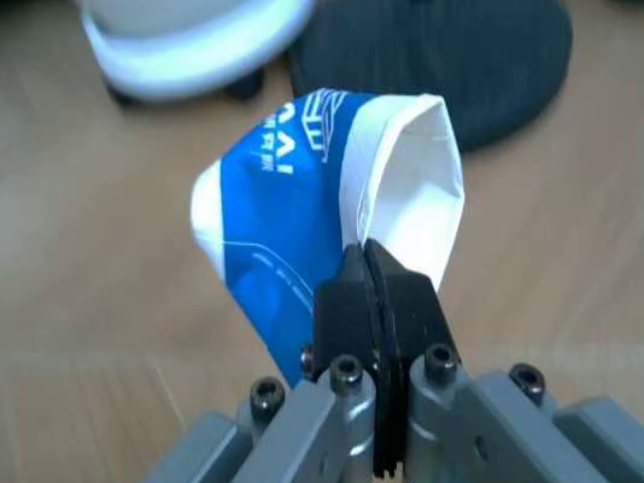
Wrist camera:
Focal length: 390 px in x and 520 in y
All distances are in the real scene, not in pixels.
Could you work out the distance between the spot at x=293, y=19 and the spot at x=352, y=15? 0.101 m
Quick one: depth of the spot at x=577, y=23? 0.638 m
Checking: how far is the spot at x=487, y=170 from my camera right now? 0.499 m
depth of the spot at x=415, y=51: 0.570 m
